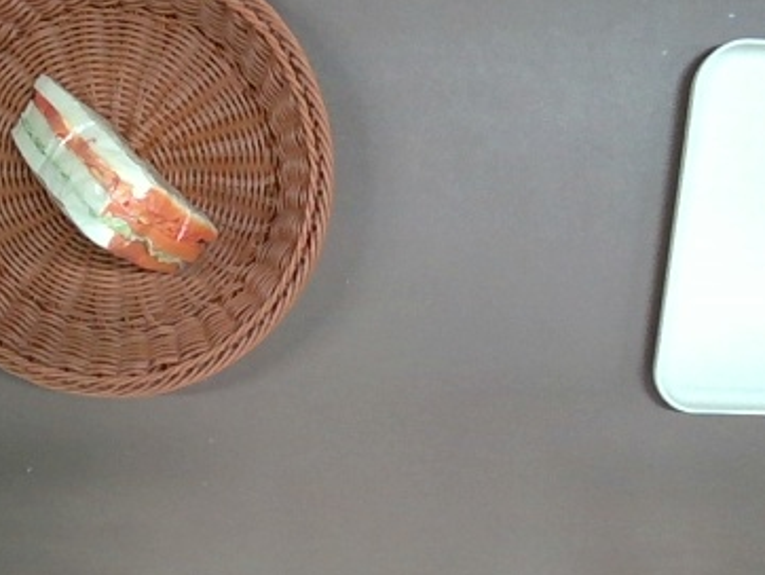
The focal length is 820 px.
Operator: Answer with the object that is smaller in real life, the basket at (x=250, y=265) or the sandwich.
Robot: The sandwich
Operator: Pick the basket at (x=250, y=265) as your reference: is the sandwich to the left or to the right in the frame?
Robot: Left
